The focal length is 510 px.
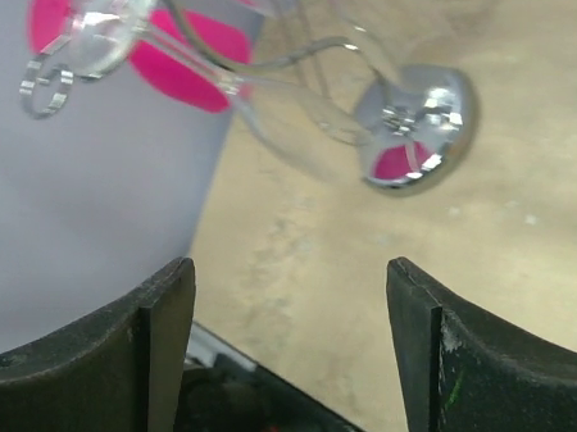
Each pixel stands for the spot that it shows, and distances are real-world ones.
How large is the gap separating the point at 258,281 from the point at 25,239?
0.314 metres

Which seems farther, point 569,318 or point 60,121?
point 60,121

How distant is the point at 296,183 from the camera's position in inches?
24.91

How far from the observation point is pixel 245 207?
0.697m

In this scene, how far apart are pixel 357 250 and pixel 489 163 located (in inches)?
6.37

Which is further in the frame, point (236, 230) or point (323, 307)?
point (236, 230)

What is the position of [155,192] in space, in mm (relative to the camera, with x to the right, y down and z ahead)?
(-201, -35, 767)

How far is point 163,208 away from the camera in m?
0.780

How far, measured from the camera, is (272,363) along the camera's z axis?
23.19 inches

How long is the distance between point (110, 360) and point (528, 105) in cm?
45.0

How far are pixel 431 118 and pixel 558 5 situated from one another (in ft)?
0.479

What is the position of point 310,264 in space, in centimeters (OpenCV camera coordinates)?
(2.6, 5.6, 58.3)

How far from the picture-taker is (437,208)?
482mm

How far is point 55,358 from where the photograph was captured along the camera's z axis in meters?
0.078

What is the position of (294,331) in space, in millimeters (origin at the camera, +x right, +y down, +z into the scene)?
(7, 132, 577)

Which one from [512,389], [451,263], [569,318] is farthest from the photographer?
[451,263]

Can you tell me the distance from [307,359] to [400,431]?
0.439 feet

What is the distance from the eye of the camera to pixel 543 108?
1.415ft

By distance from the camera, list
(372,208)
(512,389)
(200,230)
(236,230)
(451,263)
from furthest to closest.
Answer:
(200,230) → (236,230) → (372,208) → (451,263) → (512,389)

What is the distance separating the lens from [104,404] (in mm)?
80

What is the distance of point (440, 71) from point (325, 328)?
0.293m

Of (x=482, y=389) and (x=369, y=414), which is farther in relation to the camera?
(x=369, y=414)

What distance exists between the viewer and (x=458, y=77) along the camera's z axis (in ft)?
1.596
